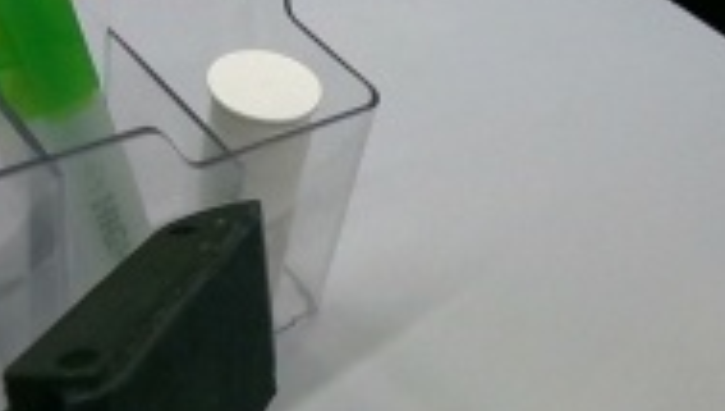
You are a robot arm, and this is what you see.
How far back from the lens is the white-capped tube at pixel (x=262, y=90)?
Approximately 21.2 cm.
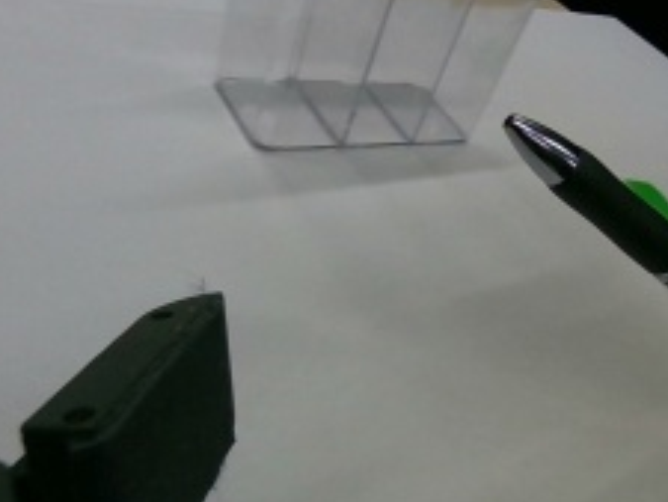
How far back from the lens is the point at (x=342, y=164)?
Approximately 30.4 cm.
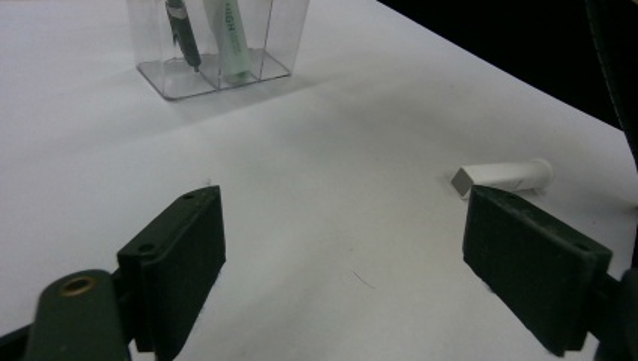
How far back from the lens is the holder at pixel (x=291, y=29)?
Approximately 27.8 cm.
